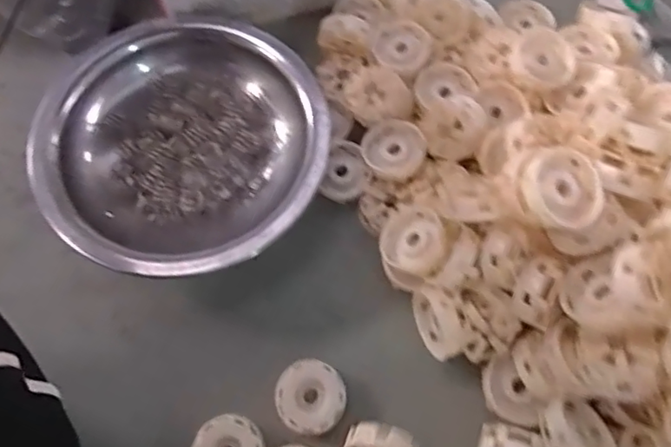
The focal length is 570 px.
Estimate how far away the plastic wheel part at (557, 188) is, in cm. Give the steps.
Edge pixels: (520, 188), (604, 188)
Real span ≈ 7.2 cm
Span in the image = 604 − 520 = 84 px
Depth = focal length × real span ÷ span in the image = 570 × 7.2 ÷ 84 = 48.9 cm
